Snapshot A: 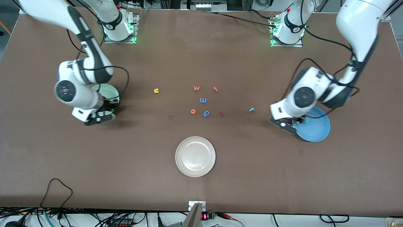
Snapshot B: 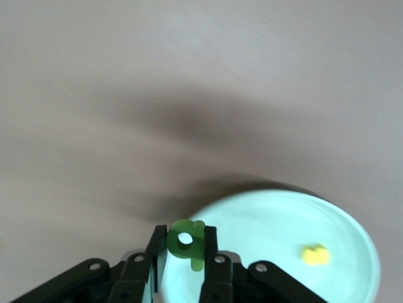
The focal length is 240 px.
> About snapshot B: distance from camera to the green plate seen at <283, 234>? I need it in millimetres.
232
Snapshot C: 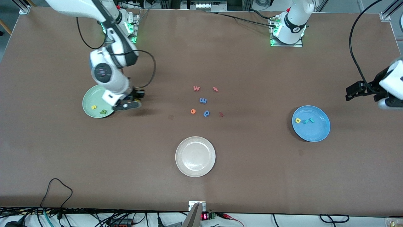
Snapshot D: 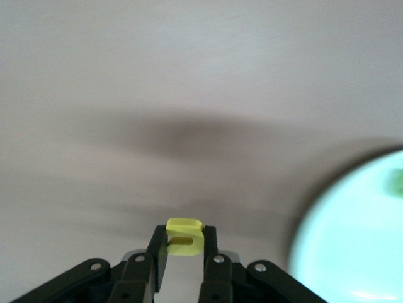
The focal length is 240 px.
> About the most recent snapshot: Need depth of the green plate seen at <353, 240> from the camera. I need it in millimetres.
211
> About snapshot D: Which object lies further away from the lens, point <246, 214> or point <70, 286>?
point <246, 214>
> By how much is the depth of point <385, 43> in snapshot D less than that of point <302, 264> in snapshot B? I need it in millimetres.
64
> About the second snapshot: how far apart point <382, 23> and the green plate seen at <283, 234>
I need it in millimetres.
190
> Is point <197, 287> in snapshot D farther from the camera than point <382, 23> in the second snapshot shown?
yep
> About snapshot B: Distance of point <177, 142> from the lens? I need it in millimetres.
213
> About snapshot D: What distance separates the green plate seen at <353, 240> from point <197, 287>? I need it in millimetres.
149
